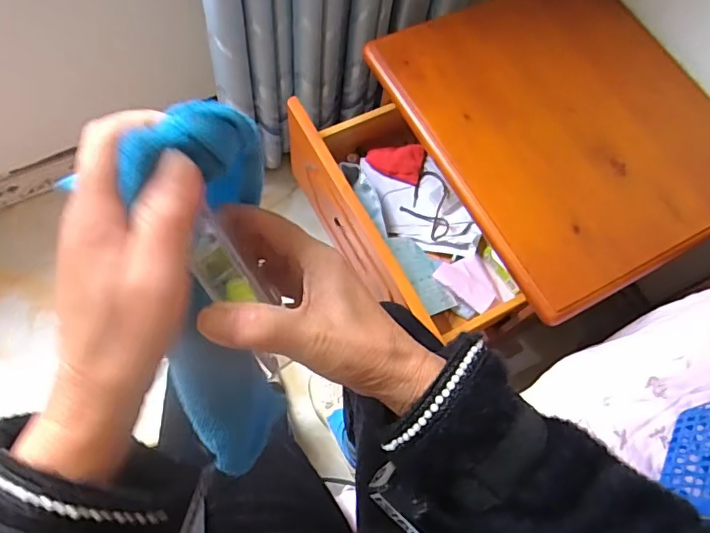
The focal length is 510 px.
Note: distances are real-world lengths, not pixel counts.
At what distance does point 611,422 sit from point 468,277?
1.046 ft

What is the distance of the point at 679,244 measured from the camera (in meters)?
0.669

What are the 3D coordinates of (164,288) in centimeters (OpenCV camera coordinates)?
(-7.5, 0.9, 20.3)

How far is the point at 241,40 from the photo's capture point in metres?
0.880

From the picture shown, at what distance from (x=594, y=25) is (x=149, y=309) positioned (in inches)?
37.33

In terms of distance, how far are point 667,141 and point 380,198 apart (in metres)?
0.437

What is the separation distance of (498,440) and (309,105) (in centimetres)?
92.7

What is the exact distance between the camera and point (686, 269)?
0.991 metres

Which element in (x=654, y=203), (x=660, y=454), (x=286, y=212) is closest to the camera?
(x=660, y=454)

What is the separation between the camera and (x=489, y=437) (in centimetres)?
25.7

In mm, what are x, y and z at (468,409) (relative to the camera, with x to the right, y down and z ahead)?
(56, 71, 255)

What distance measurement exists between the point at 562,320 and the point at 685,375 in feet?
0.490

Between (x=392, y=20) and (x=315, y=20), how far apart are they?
0.203m

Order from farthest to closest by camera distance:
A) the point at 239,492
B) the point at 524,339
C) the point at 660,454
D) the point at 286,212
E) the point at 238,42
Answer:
the point at 524,339, the point at 286,212, the point at 238,42, the point at 660,454, the point at 239,492

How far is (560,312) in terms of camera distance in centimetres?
62.2

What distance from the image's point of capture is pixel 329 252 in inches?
10.89

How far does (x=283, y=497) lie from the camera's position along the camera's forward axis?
477 mm

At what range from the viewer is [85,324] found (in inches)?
7.72

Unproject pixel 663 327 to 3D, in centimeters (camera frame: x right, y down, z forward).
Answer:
(39.3, 7.8, 65.3)

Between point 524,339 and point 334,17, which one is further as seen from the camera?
point 524,339

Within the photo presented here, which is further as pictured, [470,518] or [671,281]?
[671,281]

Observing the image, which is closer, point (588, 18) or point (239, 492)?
point (239, 492)

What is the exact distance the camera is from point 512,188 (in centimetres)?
68.6
